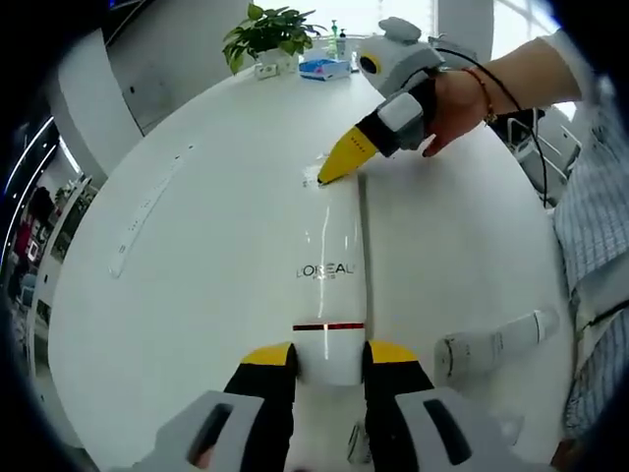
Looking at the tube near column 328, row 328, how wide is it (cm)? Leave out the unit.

4.3

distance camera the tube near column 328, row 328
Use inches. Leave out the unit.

4.0

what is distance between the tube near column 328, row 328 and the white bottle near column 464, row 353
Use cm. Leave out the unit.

10.4

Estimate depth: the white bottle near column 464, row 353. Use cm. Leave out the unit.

10.9

